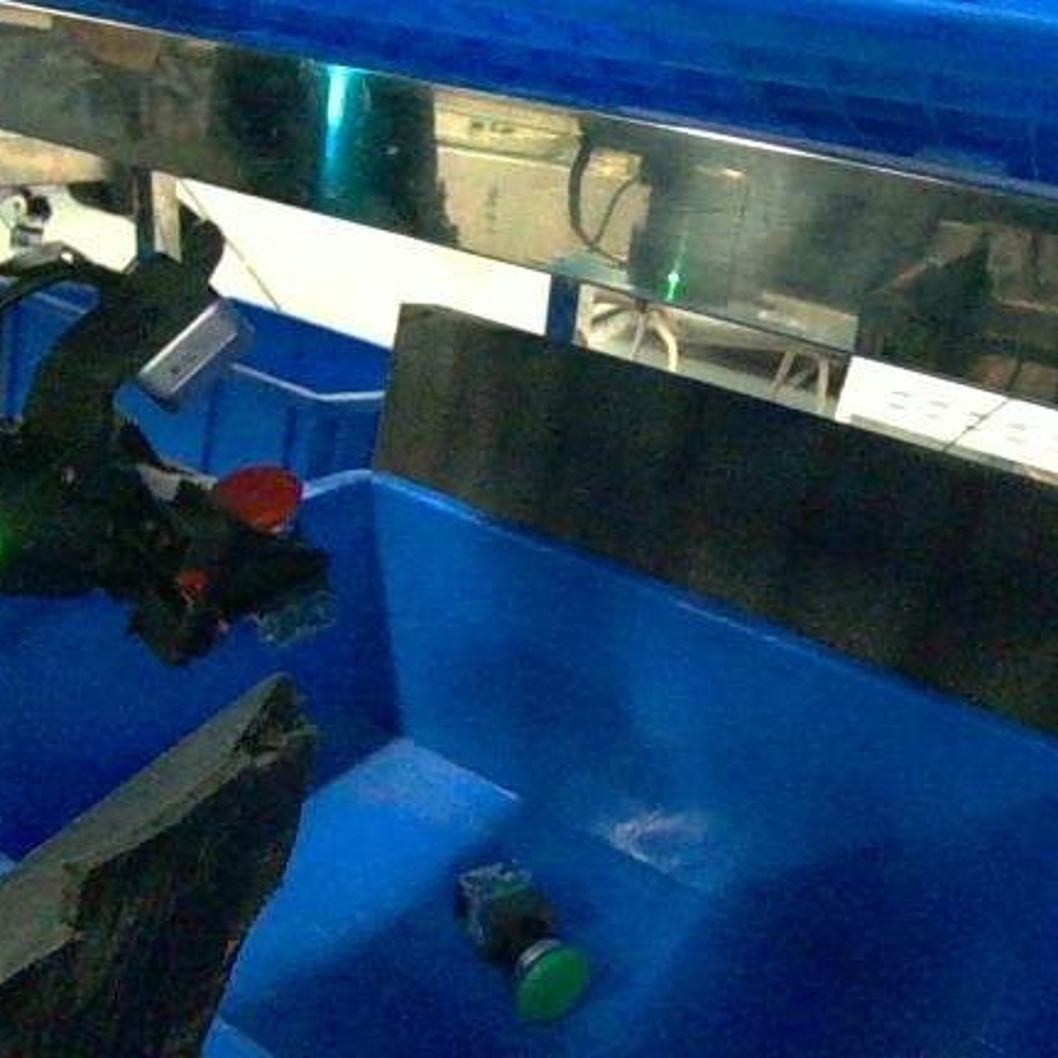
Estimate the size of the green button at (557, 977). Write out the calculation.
Actual size ≈ 3.7 cm
Opposite edges: (521, 1013), (582, 953)
Size in pixels = sqrt((582 - 521)^2 + (1013 - 953)^2) = 86 px
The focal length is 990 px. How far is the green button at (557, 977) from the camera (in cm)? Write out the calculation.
Depth = focal length * actual size / size in pixels = 990 * 3.7 / 86 = 42.6 cm
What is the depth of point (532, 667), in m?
0.580
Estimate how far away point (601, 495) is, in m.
0.559
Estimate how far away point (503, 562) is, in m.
0.575
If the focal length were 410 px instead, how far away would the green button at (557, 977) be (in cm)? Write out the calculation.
Depth = focal length * actual size / size in pixels = 410 * 3.7 / 86 = 17.6 cm
